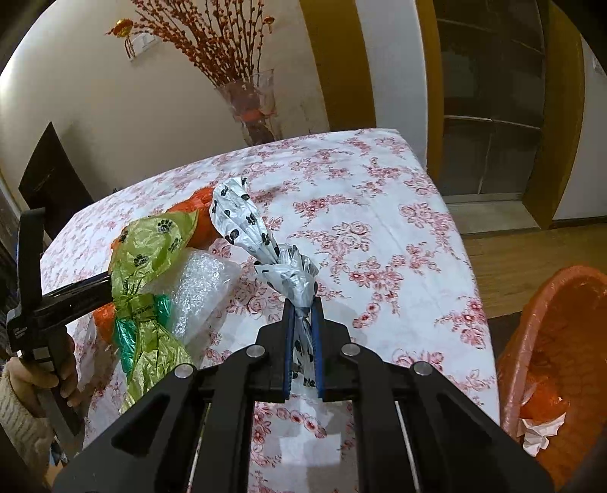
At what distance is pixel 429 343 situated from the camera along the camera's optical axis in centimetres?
12.4

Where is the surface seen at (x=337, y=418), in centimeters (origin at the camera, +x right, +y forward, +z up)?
(1.9, 10.7, -9.9)

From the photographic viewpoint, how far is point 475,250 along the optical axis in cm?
96.2

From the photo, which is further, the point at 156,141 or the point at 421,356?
the point at 156,141

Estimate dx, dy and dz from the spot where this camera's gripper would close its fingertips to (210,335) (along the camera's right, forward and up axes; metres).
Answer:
(-0.072, 0.032, -0.032)

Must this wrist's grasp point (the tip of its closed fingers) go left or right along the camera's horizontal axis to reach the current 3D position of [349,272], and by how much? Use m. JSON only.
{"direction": "right", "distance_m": 0.034}

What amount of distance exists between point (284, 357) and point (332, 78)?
0.757 metres

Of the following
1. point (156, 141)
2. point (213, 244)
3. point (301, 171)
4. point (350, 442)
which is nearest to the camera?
point (350, 442)

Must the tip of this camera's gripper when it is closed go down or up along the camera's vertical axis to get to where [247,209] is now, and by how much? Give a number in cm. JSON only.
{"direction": "up", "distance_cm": 5.9}

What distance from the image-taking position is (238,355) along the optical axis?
0.074 meters

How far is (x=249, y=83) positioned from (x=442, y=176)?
113.6 centimetres

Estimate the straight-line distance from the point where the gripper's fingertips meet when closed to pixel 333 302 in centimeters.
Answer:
3.9

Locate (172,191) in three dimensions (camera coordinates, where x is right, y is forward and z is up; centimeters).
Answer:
(-23.6, 36.8, 10.1)

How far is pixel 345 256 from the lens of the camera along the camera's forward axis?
7.41 inches

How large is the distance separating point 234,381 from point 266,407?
82mm

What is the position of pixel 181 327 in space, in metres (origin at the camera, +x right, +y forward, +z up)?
(-0.079, 0.130, -0.052)

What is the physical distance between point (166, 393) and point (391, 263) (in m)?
0.167

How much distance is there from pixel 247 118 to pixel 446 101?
0.953m

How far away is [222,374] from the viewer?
6.4 cm

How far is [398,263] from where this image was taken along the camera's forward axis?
17.2 centimetres

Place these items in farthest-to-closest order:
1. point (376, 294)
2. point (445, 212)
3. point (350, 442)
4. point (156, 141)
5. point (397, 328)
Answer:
point (156, 141) → point (445, 212) → point (376, 294) → point (397, 328) → point (350, 442)

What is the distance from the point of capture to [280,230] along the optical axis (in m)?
0.228

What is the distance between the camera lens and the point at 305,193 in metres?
0.261

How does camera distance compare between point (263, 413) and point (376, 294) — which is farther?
point (376, 294)

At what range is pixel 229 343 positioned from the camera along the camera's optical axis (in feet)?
0.508

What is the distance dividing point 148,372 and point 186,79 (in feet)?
2.878

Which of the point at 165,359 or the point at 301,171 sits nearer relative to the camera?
the point at 165,359
